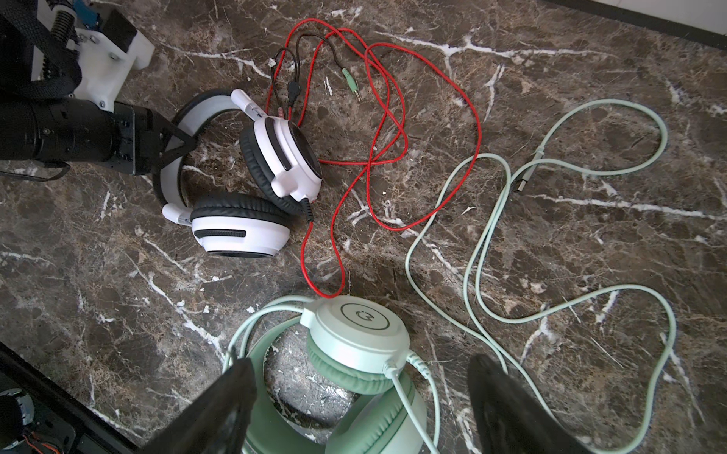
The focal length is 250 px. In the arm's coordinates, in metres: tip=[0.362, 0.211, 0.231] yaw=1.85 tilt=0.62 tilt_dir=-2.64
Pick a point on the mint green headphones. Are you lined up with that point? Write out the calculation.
Mint green headphones: pixel (354, 354)
Going straight down, the gripper lands at: (387, 293)
Gap right in the image: about -0.024 m
Gap up in the image: about -0.035 m
Image right, in the arm's axes = (cos(yaw), sin(yaw)) = (cos(1.85), sin(1.85)) = (-0.276, 0.961)
Image up, in the arm's axes = (-sin(yaw), cos(yaw)) = (-0.961, -0.276)
Move = gap right * image right + gap up * image up = -0.024 * (-0.276, 0.961) + (-0.035) * (-0.961, -0.276) = (0.040, -0.013) m
Target = tip + move = (0.362, 0.211) + (0.040, -0.013) = (0.402, 0.198) m
Distance to move = sqrt(0.040^2 + (-0.013)^2) = 0.042 m
Lined up (within 0.02 m)? 0.042 >= 0.02, so no
